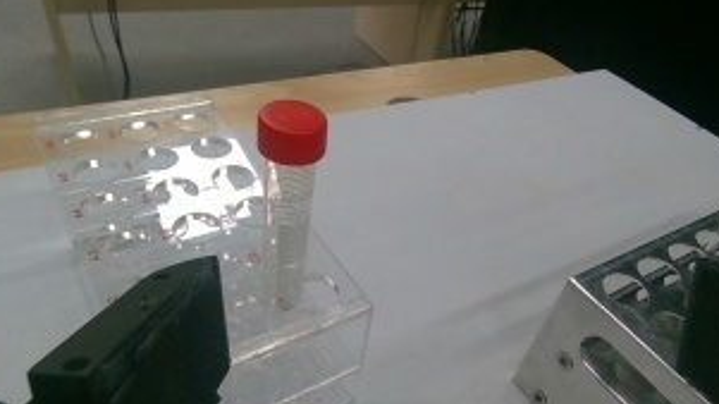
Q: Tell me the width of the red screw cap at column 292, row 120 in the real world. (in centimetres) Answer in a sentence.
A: The physical width of the red screw cap at column 292, row 120 comes out to 1.9 cm.
